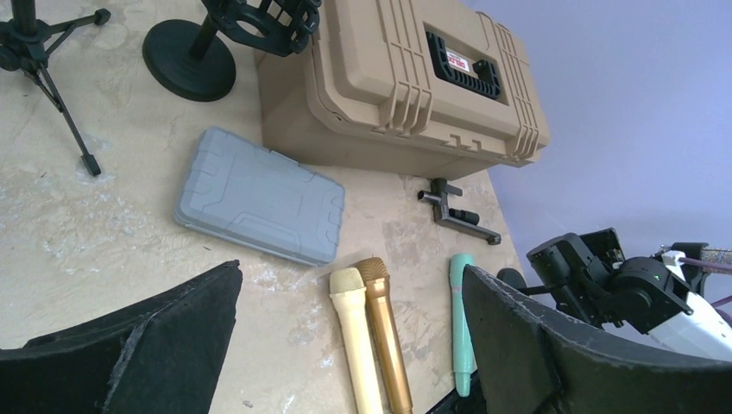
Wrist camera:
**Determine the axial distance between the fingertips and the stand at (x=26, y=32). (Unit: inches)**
Still 9.3 in.

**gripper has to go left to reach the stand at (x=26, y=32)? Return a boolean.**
true

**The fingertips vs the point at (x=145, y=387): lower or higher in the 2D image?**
In the 2D image, the fingertips appear higher than the point at (x=145, y=387).

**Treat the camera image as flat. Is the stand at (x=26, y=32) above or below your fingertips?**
In the camera image, the stand at (x=26, y=32) is above the fingertips.

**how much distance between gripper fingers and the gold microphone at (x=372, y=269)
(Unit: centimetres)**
roughly 37.2 cm

